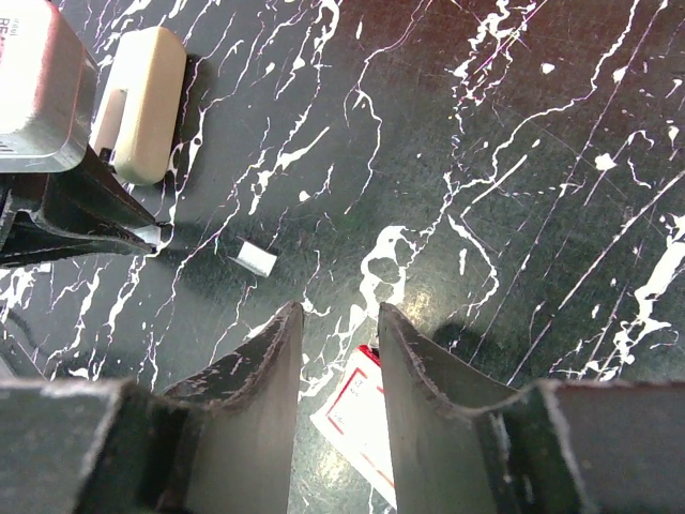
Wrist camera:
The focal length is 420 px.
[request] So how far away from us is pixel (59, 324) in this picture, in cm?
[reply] ~30.2 cm.
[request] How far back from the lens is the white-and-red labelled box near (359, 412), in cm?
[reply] ~17.5 cm.
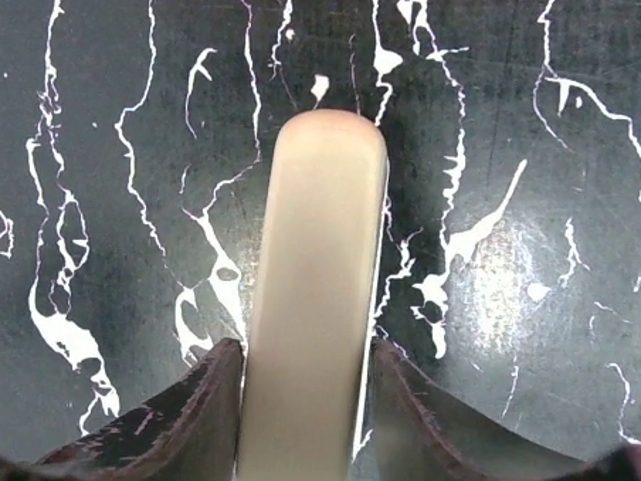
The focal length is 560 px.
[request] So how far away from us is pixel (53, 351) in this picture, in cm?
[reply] ~19.4 cm.
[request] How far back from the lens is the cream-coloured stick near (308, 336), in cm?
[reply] ~13.1 cm.
